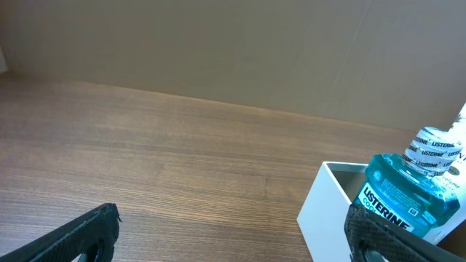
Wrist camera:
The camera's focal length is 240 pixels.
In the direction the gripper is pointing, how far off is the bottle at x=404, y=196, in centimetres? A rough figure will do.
9 centimetres
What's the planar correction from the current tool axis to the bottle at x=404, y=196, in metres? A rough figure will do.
right 0.15 metres, down 0.07 metres
